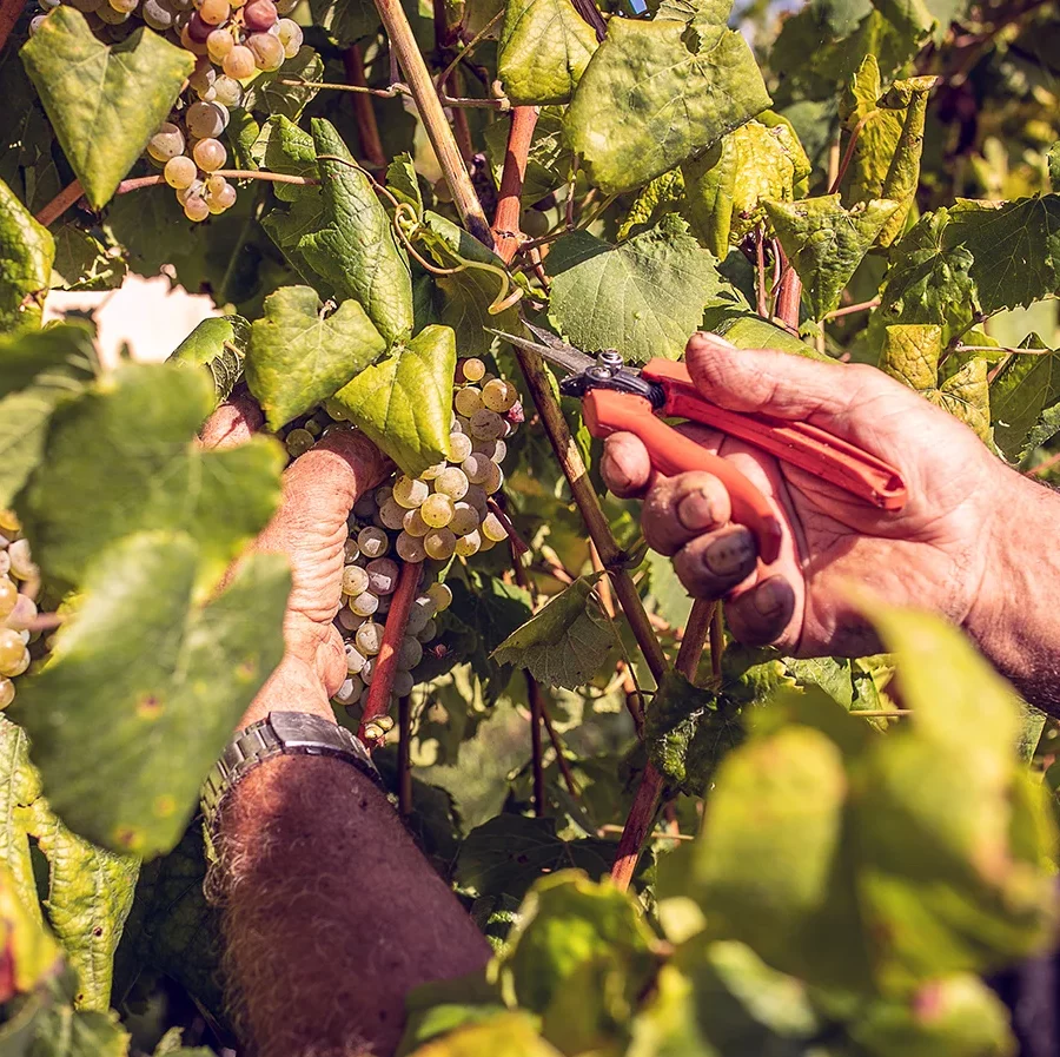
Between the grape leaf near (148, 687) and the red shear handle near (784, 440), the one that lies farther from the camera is the red shear handle.
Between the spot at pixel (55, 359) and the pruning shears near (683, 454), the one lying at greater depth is the pruning shears near (683, 454).
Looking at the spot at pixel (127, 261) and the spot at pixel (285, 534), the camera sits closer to the spot at pixel (285, 534).
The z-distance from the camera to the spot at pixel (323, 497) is 78 cm.
